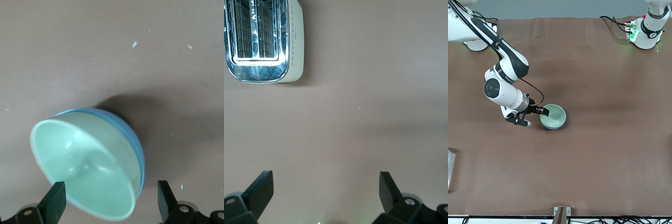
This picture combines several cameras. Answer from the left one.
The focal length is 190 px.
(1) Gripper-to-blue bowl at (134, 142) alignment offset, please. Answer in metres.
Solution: 0.021 meters to the right; 0.032 meters up
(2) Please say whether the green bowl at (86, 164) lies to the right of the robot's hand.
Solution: no
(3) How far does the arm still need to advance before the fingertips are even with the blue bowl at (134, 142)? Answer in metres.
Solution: 0.030 meters
